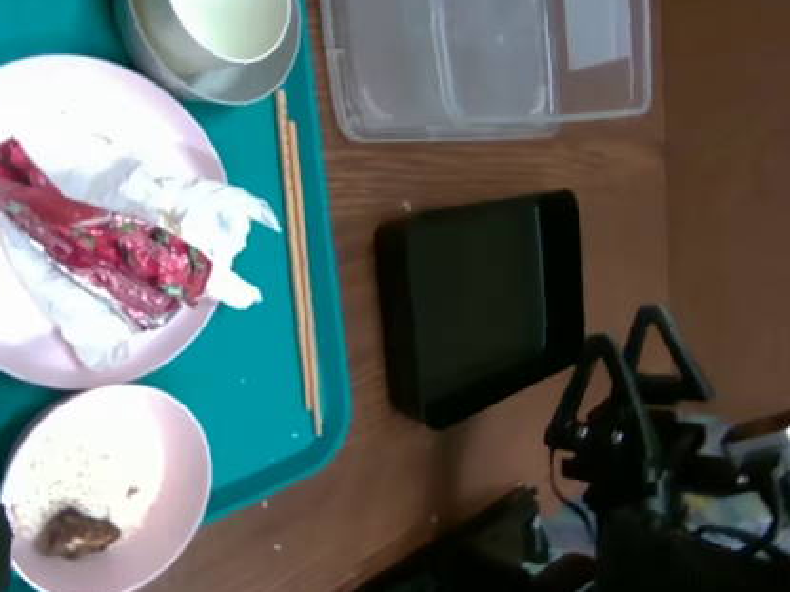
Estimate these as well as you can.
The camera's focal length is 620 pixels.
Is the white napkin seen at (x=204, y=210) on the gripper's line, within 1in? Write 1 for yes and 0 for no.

0

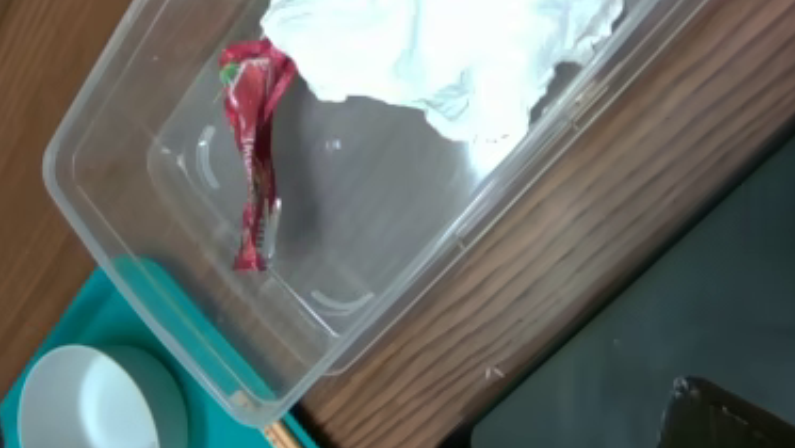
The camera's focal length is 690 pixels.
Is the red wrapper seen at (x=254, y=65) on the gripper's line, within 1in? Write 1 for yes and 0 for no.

0

